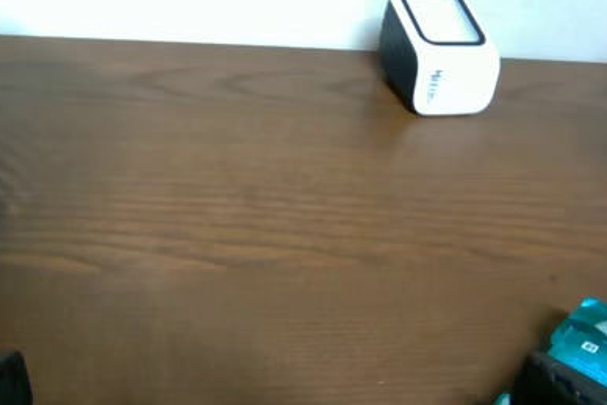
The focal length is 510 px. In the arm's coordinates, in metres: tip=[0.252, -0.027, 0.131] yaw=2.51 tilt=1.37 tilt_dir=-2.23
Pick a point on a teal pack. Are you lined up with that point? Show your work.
Teal pack: at (606, 343)
Going straight down, the gripper lands: below the picture
Error right in the picture ≈ 0.153 m
Error up in the picture ≈ 0.077 m
Picture right, in the arm's axes = (cos(yaw), sin(yaw)) = (cos(2.51), sin(2.51)) = (-0.807, 0.590)
Picture up, in the arm's axes = (-sin(yaw), cos(yaw)) = (-0.590, -0.807)
Move = error right * picture right + error up * picture up = 0.153 * (-0.807, 0.590) + 0.077 * (-0.590, -0.807) = (-0.169, 0.028) m
Goal = tip + move = (0.252, -0.027) + (-0.169, 0.028) = (0.083, 0.001) m
Distance to move = sqrt((-0.169)^2 + 0.028^2) = 0.171 m
Lined up (within 0.02 m)? 0.171 >= 0.02, so no
